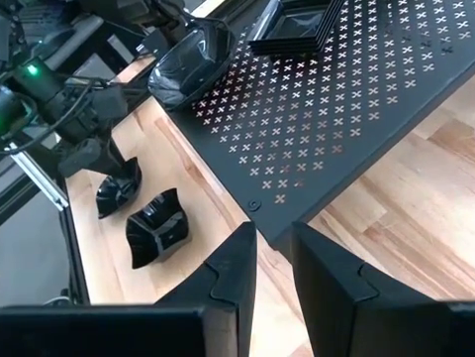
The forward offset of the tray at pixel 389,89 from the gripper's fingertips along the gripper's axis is 0.122 m.
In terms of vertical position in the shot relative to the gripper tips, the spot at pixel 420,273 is further down.
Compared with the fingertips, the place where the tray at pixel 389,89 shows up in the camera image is higher.
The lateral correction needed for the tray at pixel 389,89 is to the right.
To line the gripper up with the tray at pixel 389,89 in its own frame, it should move 0.083 m right and 0.037 m up.
